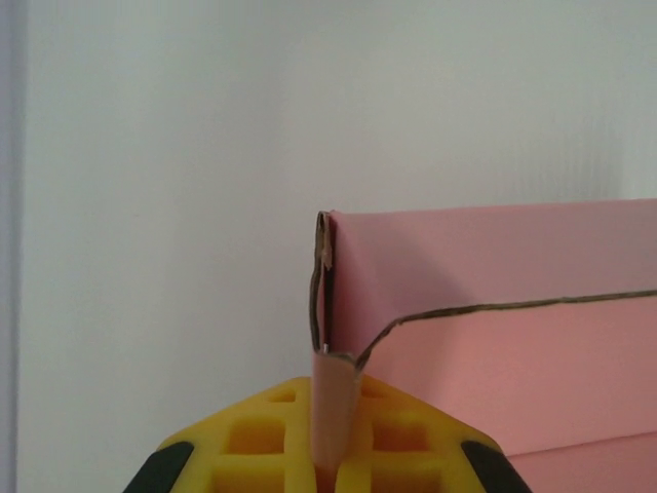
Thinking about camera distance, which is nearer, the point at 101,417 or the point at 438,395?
the point at 438,395

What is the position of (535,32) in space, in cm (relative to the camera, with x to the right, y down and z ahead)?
(11.7, -11.9, 22.1)

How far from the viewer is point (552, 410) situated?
103mm

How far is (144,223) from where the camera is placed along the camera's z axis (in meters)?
0.333

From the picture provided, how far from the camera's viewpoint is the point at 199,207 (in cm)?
31.0

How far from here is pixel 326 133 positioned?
270 millimetres

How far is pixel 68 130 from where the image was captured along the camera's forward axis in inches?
14.75

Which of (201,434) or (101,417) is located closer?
(201,434)

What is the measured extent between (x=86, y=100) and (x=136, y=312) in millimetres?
202

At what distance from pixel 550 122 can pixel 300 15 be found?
0.594 ft

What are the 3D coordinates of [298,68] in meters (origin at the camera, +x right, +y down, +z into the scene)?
(-0.019, -0.125, 0.281)

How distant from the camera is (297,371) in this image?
0.273 metres

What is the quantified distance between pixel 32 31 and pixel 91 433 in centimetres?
39.4

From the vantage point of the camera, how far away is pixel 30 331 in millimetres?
388

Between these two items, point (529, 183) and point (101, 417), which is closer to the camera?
point (529, 183)

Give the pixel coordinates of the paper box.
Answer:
(493, 308)

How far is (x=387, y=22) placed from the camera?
10.09 inches

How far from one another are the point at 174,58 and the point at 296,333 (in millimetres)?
242
